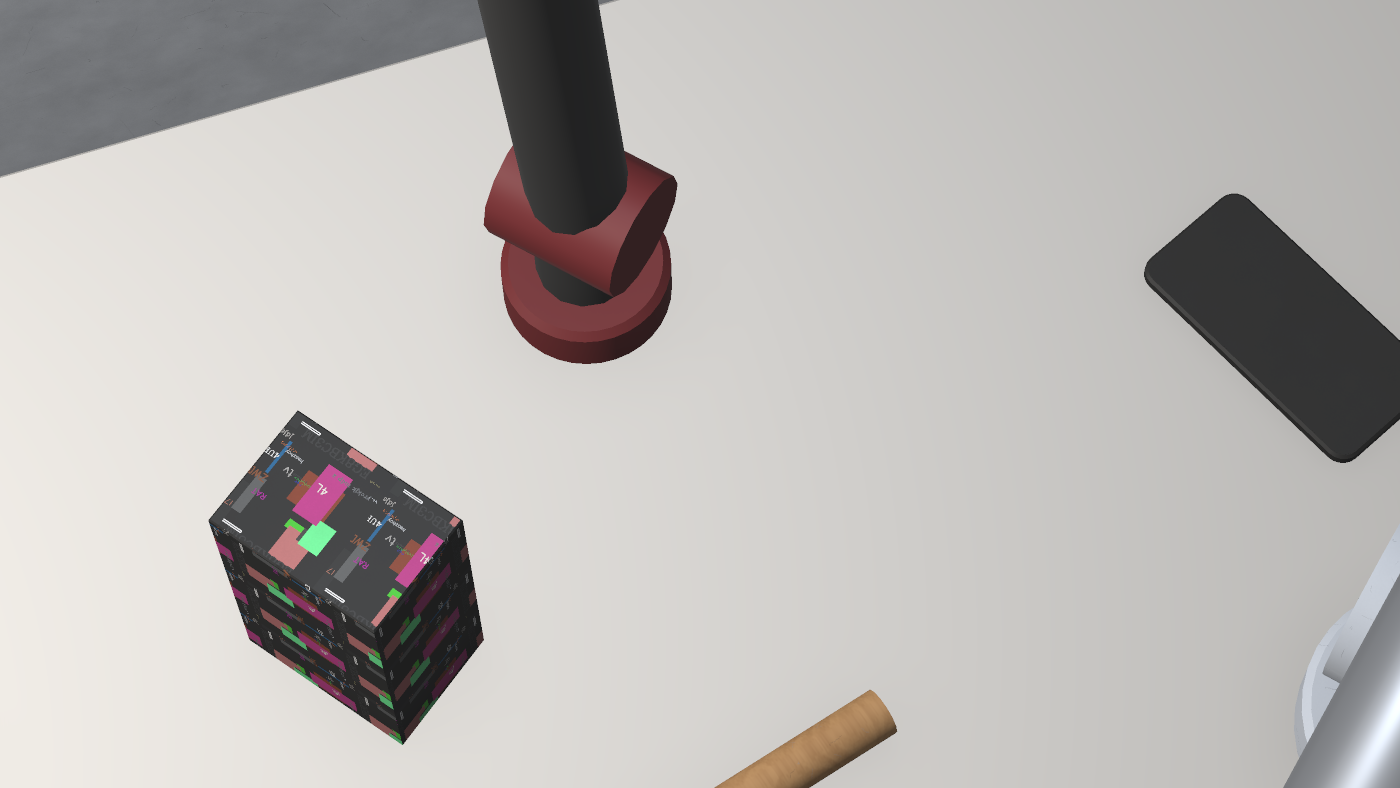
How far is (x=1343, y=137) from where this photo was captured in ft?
6.491

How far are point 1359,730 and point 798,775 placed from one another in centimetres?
42.5

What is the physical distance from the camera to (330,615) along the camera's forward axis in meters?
1.725

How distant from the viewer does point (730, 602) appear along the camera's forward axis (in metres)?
1.878

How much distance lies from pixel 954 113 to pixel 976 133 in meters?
0.016

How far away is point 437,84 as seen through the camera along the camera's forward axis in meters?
1.995

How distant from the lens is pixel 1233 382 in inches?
75.71

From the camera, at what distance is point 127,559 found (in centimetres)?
188.9

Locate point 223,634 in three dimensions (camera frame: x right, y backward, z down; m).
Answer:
(-0.236, -1.873, 0.119)

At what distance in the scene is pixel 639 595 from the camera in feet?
6.167

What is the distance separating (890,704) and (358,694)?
0.855ft

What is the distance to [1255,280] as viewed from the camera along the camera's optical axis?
193.7 cm

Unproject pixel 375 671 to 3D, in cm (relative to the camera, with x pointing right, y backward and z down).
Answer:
(-15.1, -175.9, 12.9)

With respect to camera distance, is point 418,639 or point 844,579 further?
point 844,579

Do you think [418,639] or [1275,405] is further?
[1275,405]

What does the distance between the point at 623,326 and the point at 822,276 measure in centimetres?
11.5

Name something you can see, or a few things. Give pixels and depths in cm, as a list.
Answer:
- box (350, 576): 171.1 cm
